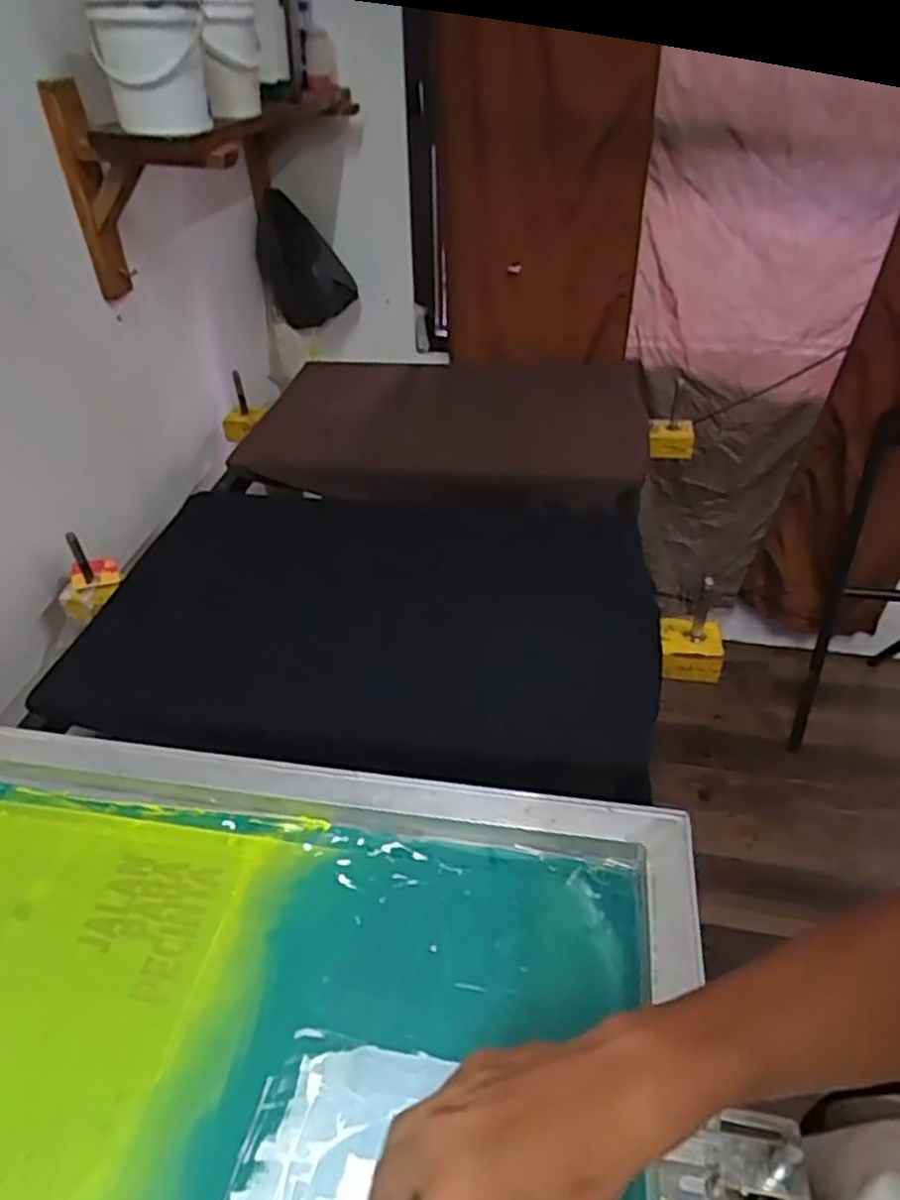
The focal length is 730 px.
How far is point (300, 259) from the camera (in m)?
1.404
